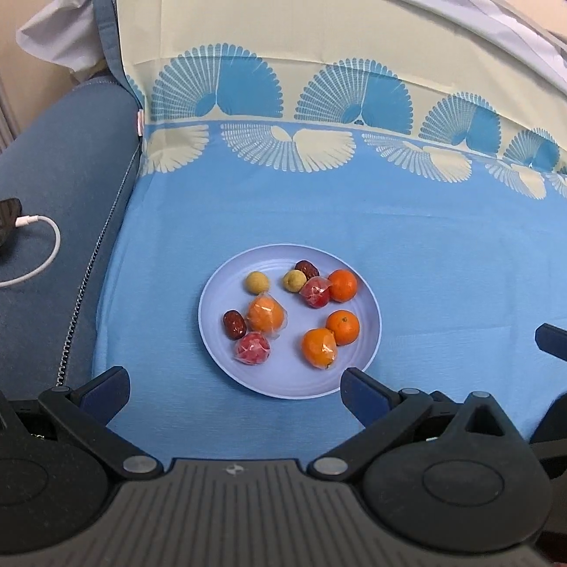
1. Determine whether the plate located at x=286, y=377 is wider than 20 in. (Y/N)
N
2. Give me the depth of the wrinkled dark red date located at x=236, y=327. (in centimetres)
The depth is 34.4 cm.
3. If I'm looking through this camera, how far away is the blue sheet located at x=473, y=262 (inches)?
Roughly 16.4 in.
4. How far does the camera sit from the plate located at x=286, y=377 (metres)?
The depth is 0.323 m.
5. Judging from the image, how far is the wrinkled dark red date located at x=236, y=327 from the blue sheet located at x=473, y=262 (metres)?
approx 0.392 m
